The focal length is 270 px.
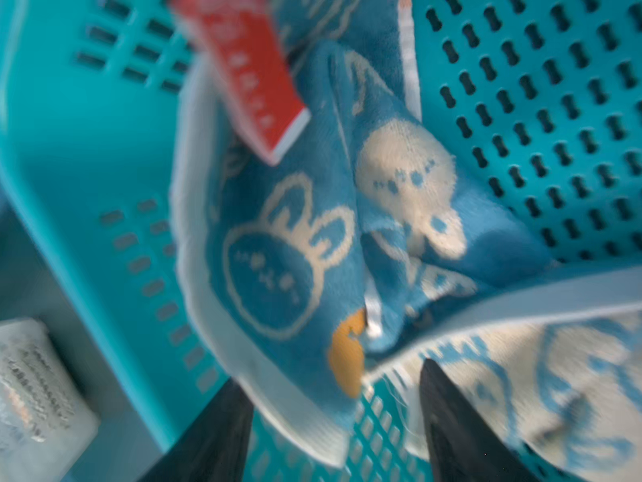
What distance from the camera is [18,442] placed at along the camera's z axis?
36.9 centimetres

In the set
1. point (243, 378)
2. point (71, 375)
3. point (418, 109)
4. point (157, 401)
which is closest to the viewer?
point (243, 378)

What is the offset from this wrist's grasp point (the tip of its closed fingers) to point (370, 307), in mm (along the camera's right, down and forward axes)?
(20, -17, 27)

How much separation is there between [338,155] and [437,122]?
5.7 centimetres

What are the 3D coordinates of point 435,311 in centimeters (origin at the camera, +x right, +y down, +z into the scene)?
(5.5, 3.1, 12.8)

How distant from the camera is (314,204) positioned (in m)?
0.109

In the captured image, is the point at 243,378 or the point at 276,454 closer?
the point at 243,378

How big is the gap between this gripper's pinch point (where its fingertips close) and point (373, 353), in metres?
0.046

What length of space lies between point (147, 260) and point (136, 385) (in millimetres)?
44

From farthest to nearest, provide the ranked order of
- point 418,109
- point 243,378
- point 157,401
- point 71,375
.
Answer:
point 71,375 → point 418,109 → point 157,401 → point 243,378

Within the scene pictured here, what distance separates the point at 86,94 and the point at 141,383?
100 mm

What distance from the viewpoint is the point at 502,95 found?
113 millimetres

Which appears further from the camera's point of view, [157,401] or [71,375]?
[71,375]

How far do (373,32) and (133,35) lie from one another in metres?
0.096

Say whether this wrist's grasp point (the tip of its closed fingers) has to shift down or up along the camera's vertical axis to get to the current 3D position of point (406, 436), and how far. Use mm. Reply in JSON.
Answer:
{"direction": "down", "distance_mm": 69}

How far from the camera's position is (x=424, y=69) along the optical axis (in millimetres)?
120

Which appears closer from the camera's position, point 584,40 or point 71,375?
point 584,40

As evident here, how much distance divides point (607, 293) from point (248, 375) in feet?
0.427

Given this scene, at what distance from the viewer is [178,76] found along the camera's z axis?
0.372ft

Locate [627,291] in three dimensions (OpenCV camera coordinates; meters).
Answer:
(0.111, 0.017, 0.094)

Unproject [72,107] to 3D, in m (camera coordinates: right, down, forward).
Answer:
(-0.089, -0.045, 0.099)

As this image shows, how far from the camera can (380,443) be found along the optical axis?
0.164 metres

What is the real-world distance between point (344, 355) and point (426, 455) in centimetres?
5.0

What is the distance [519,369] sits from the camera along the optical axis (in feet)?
0.408

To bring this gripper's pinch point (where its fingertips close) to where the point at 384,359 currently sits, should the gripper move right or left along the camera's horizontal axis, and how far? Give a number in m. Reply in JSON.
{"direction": "right", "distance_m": 0.028}

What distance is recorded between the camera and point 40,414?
0.397 m

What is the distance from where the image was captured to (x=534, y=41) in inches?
4.06
